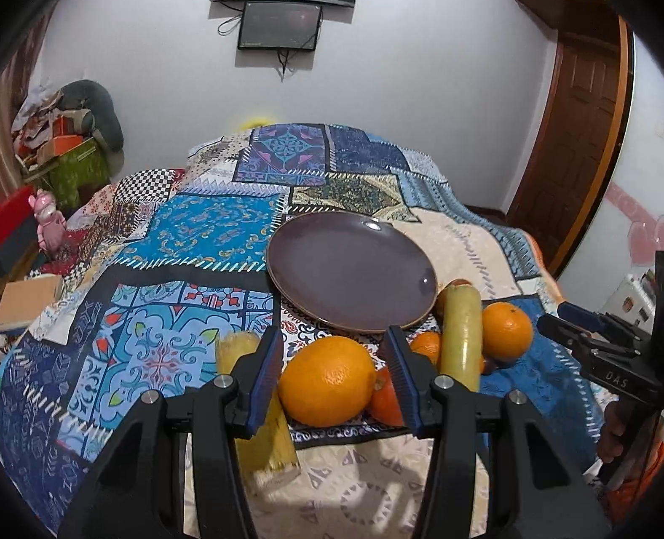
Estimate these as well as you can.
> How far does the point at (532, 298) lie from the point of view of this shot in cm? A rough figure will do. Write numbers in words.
thirty centimetres
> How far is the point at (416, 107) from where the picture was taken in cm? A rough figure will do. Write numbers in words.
one hundred thirty-one centimetres
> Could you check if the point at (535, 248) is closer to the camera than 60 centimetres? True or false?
true
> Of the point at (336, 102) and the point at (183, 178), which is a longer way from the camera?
the point at (336, 102)
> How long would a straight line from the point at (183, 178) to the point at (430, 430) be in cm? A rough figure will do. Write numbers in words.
seventy-five centimetres
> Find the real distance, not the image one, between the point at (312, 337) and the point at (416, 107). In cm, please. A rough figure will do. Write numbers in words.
one hundred sixty-one centimetres
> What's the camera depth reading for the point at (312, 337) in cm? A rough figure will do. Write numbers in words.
twenty-one centimetres
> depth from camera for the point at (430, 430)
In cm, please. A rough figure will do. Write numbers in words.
six centimetres
